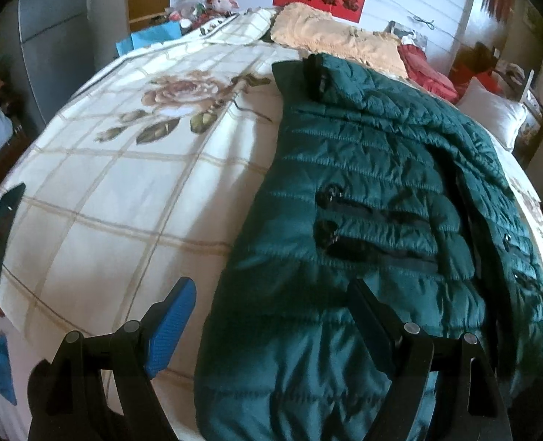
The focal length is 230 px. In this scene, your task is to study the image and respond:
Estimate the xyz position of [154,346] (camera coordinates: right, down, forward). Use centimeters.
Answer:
(-4.1, 4.4, 6.4)

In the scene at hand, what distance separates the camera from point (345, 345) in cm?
10.7

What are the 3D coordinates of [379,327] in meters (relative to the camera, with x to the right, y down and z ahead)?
(0.041, 0.041, 0.073)

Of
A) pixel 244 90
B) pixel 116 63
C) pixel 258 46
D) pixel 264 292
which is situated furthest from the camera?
pixel 258 46

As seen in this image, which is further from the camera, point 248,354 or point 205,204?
point 205,204

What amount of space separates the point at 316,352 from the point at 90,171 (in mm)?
291

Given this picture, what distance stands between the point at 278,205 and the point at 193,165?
109 millimetres

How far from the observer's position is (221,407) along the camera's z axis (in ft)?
0.273

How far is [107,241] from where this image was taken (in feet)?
0.525

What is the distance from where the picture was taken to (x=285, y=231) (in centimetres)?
14.9

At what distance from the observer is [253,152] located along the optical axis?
0.235 meters

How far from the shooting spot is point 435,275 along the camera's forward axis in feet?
0.447

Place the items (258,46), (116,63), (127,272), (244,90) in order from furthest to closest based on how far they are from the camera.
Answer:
(258,46) → (116,63) → (244,90) → (127,272)

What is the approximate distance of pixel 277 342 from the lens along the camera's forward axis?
0.348ft

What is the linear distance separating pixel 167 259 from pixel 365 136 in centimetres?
23.6

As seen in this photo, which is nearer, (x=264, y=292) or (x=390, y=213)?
(x=264, y=292)

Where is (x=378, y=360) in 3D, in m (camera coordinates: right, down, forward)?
(0.041, 0.054, 0.068)

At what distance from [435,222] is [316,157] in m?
0.127

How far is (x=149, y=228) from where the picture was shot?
0.566 feet

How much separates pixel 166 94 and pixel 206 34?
0.623 metres

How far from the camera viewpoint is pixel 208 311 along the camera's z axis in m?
0.141

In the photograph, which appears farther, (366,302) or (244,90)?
(244,90)
